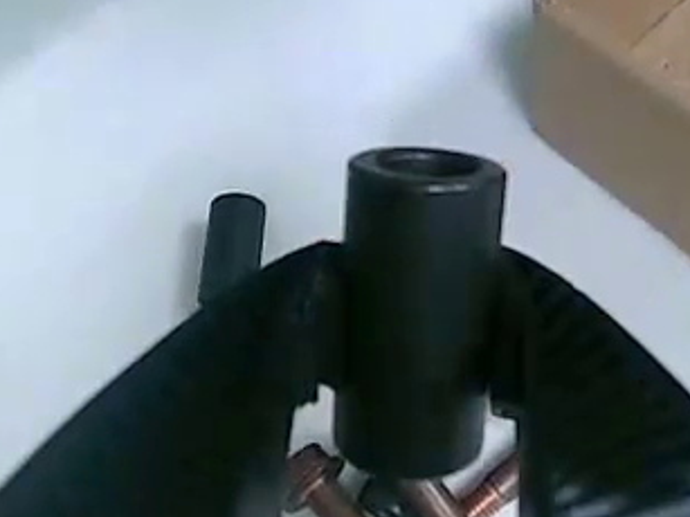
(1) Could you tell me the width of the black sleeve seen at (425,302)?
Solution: 1.9 cm.
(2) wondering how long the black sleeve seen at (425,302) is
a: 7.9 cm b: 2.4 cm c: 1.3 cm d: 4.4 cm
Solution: d
